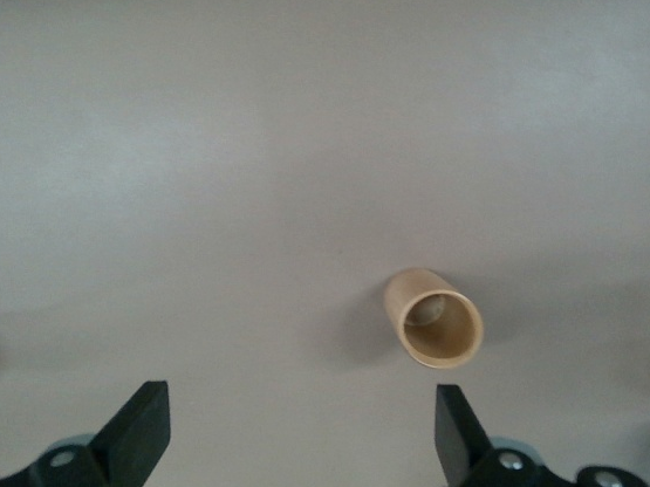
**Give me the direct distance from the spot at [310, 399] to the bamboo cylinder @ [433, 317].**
18.6 centimeters.

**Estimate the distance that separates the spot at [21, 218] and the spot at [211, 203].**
23.0 centimeters.

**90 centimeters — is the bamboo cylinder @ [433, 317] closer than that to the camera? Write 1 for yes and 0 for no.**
1

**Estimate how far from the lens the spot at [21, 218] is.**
55.0 centimeters.

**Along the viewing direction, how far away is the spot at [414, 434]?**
58.2 centimeters.

